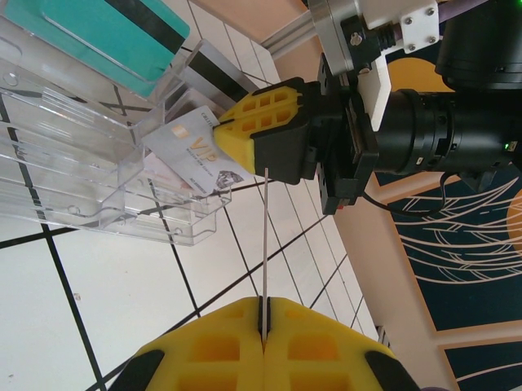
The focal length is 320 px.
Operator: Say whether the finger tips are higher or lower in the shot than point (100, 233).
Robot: Lower.
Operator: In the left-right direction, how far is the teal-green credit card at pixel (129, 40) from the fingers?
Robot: Left 8.0 centimeters.
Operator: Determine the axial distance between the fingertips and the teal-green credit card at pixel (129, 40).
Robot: 14.2 centimeters.
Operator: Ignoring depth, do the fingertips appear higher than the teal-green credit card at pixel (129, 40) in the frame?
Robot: No.
